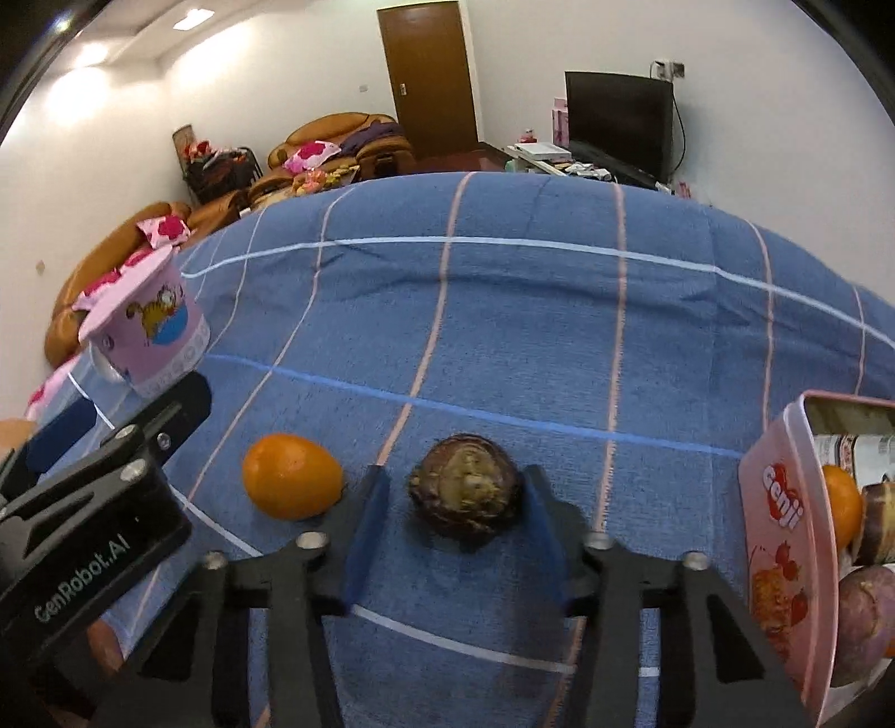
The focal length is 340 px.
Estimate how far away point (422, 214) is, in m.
0.18
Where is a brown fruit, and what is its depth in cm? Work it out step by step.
Location: (464, 489)
Edges: (428, 451), (507, 519)
Size in the image = sqrt((507 - 428)^2 + (519 - 451)^2) = 104 px
Actual size ≈ 3.5 cm
Distance = focal length * actual size / size in the image = 340 * 3.5 / 104 = 11.4 cm
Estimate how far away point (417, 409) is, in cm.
15.3
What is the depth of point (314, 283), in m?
0.20
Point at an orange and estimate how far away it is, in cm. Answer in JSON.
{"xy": [290, 475], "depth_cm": 11.1}
